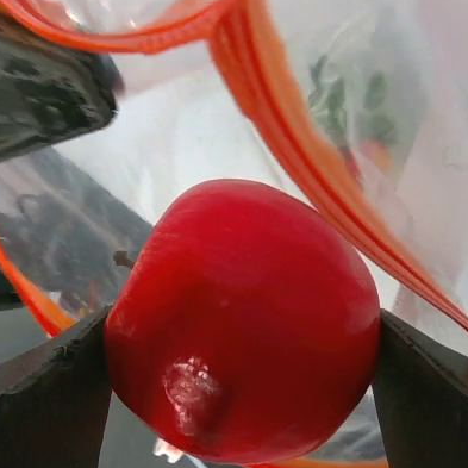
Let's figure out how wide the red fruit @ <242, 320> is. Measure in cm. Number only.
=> 6.7
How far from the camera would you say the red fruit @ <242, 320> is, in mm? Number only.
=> 107
